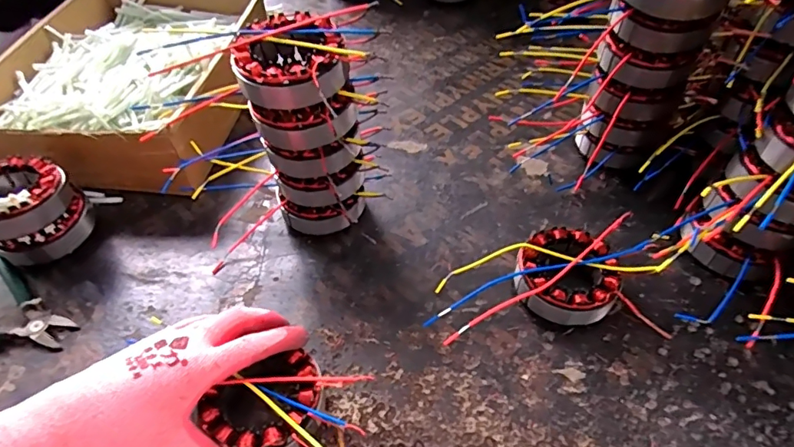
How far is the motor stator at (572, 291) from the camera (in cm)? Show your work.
Edge pixels: (512, 278), (621, 278)
Physical size: about 9.6 cm
Size in pixels = 621 - 512 = 109 px
Focal length: about 480 px
Distance = focal length * physical size / size in pixels = 480 * 9.6 / 109 = 42.3 cm
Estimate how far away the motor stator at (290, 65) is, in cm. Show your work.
Edge pixels: (230, 64), (349, 64)
Physical size: about 9.4 cm
Size in pixels = 349 - 230 = 119 px
Distance = focal length * physical size / size in pixels = 480 * 9.4 / 119 = 37.9 cm
